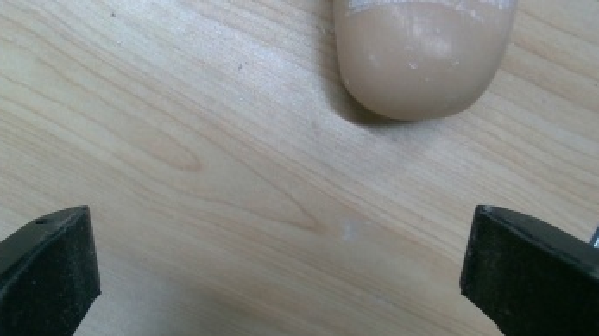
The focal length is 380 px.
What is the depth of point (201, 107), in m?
0.131
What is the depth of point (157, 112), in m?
0.130
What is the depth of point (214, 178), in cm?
13.4
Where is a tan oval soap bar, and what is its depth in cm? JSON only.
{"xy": [420, 47], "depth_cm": 10.7}
